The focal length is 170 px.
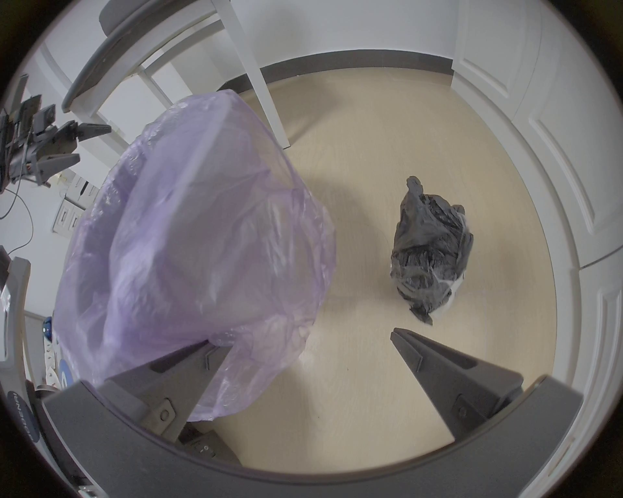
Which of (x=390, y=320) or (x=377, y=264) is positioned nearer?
(x=390, y=320)

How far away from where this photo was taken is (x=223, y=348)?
0.256ft

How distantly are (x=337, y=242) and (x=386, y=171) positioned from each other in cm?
18.7

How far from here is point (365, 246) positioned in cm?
26.9

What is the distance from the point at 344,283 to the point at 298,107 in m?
0.58

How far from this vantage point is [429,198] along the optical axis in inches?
4.73

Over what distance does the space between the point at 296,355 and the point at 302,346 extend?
1.8 cm

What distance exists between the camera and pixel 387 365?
0.666ft

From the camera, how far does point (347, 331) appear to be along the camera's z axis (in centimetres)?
23.3

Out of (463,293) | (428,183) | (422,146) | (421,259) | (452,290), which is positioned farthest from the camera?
(422,146)

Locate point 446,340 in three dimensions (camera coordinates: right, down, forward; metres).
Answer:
(0.206, 0.139, 0.192)

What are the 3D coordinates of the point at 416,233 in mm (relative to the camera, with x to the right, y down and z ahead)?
(88, -13, 126)

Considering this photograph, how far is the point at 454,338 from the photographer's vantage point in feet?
0.62

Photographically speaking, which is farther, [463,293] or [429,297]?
[463,293]

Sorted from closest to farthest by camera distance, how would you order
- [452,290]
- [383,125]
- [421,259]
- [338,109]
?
[421,259] → [452,290] → [383,125] → [338,109]

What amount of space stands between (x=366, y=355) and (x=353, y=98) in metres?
0.69

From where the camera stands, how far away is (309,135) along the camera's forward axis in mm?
394

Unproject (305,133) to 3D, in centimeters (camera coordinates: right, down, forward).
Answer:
(-1.6, -31.6, 40.1)

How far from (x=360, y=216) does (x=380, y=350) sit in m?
0.22

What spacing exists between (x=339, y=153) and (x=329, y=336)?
0.37m

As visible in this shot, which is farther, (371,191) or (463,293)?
(371,191)

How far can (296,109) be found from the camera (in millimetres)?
459

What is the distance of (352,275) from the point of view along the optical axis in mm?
259
